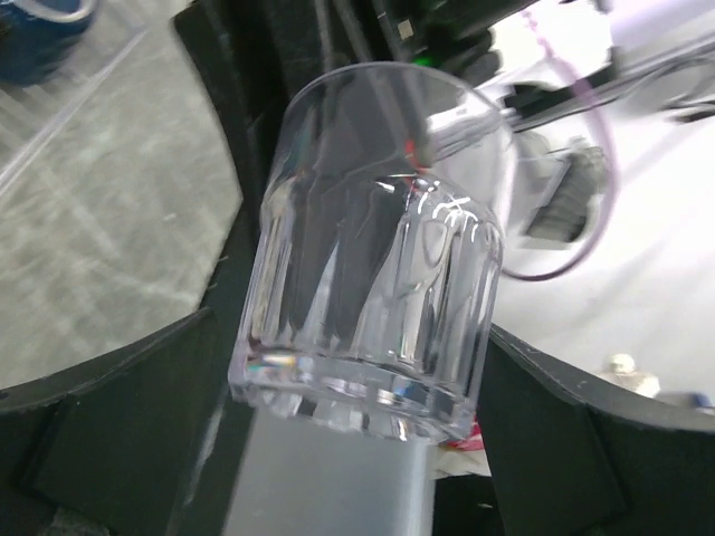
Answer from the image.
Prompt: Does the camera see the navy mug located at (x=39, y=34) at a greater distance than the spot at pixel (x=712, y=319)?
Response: no

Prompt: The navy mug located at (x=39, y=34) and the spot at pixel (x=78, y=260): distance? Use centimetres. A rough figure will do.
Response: 19 centimetres

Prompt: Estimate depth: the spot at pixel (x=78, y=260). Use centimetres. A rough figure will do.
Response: 41 centimetres

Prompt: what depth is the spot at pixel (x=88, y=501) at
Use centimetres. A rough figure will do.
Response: 8 centimetres

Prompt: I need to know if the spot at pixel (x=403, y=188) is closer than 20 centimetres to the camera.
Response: yes

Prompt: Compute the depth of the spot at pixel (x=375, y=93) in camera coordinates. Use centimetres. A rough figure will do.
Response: 11 centimetres

